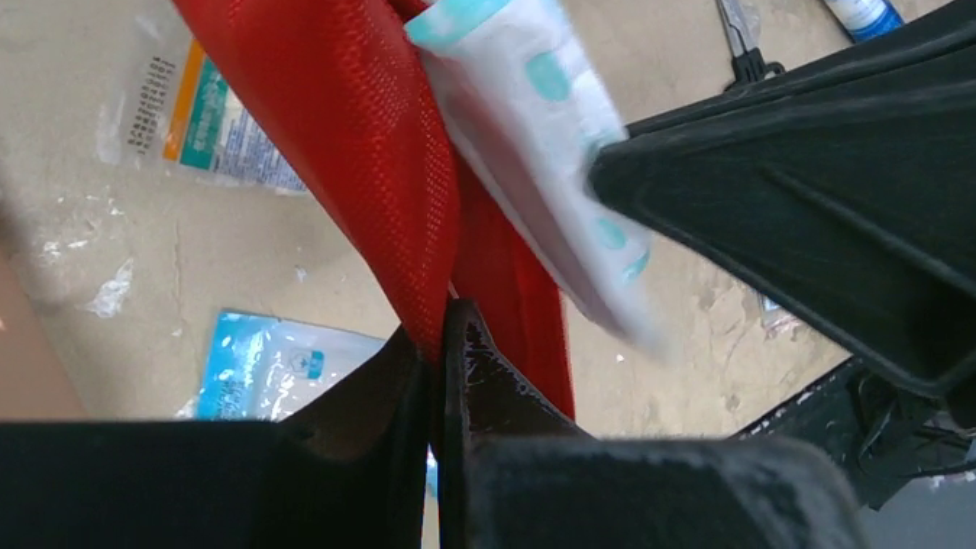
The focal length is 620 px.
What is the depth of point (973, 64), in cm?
10.2
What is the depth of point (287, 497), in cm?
3.9
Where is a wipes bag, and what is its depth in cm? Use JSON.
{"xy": [529, 115], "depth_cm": 12.9}
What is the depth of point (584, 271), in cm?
15.0
